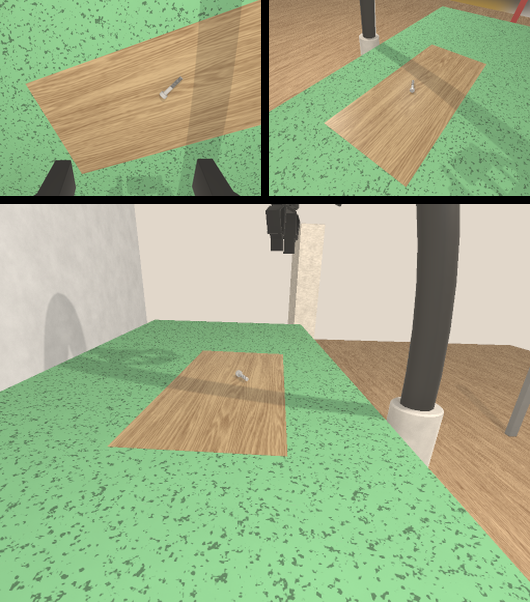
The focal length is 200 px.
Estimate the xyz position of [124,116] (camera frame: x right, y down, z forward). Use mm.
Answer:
(-12, 38, 422)

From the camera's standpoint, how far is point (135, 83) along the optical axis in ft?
1.279

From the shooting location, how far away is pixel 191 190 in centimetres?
52.3

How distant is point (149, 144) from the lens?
0.455 m

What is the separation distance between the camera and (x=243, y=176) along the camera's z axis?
503 millimetres

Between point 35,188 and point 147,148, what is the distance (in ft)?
1.013

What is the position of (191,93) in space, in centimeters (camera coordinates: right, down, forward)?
(12.0, -1.0, 40.0)

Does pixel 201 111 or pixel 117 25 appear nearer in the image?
pixel 117 25

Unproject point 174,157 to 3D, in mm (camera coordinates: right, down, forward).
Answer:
(102, 138, 473)

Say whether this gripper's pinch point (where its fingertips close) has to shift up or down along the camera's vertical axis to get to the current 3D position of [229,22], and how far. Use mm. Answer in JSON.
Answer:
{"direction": "up", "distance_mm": 174}

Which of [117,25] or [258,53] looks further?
[258,53]

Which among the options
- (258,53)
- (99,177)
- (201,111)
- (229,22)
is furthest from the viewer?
(99,177)

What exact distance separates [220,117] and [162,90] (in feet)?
0.466

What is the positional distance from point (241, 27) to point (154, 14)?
0.152 metres

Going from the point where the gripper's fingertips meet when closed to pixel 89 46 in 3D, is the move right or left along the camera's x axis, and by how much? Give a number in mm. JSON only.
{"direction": "left", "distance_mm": 75}

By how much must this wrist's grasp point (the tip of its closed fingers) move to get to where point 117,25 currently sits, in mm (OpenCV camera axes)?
(-25, -169, 223)

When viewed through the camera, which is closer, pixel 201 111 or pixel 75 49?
pixel 75 49

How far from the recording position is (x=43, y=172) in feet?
1.609

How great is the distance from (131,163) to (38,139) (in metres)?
0.218

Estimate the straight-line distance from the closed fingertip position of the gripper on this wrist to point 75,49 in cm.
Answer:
29.2

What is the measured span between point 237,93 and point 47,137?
0.409 m

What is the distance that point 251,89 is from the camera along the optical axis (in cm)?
39.8

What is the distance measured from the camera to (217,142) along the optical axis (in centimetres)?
45.6

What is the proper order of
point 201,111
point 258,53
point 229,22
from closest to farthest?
point 229,22 < point 258,53 < point 201,111

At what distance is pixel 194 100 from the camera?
0.407 metres

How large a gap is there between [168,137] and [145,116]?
7.8 cm

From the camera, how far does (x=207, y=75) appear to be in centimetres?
38.5
